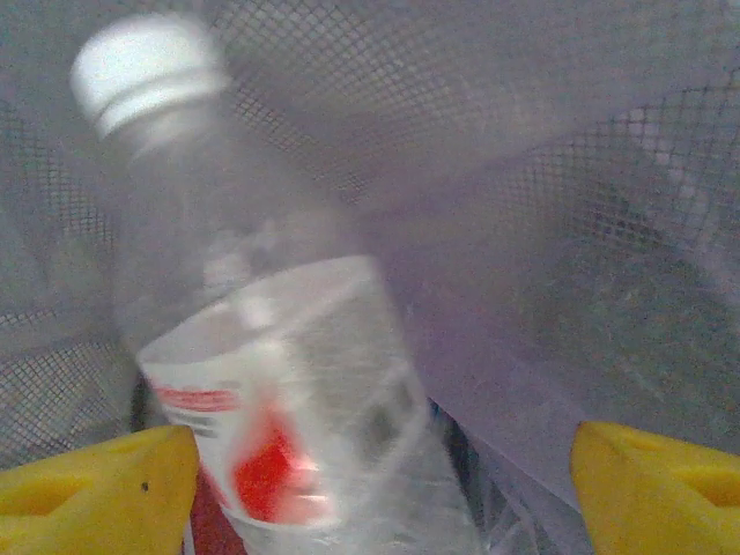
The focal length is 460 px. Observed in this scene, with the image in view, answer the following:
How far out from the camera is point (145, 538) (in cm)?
7.4

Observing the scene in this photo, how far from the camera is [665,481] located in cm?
6.4

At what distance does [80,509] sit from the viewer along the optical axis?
6.1 cm

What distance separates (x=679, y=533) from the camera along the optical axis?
6.0cm

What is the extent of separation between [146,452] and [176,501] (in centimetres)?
1.5

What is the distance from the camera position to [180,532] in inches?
3.43

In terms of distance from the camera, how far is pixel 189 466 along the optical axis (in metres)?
0.09

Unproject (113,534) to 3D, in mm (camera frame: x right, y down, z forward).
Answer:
(-39, 38, 67)

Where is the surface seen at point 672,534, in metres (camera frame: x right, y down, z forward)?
(0.041, 0.035, 0.062)

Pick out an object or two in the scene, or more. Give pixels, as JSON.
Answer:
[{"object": "bin", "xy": [555, 174]}, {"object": "clear white-capped bottle", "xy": [266, 382]}]

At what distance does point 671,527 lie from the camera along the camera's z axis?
0.06m

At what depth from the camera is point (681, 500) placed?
6.0cm
